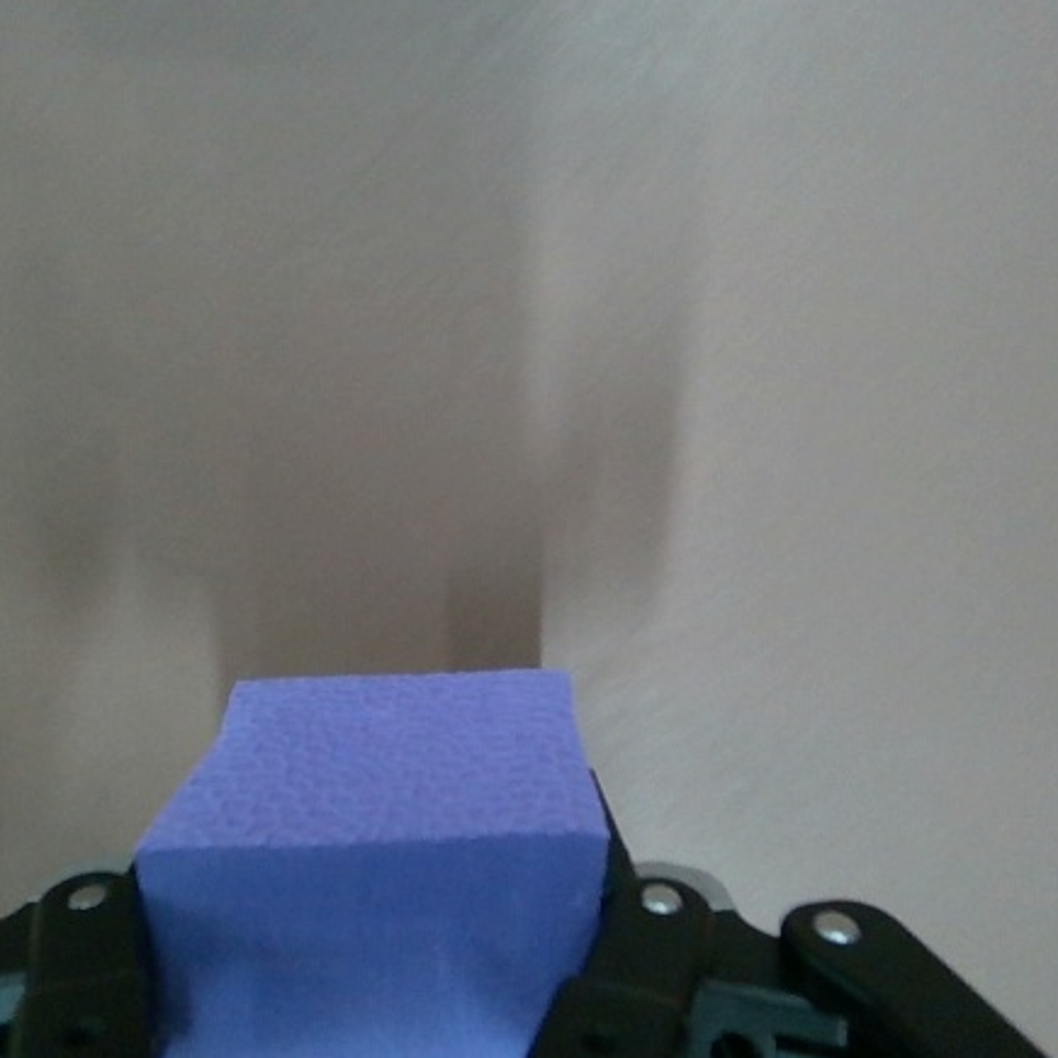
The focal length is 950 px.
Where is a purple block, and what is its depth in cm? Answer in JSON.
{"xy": [370, 869], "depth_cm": 11.6}
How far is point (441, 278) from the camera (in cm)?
18.5
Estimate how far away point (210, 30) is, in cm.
17.8
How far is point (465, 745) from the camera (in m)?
0.141
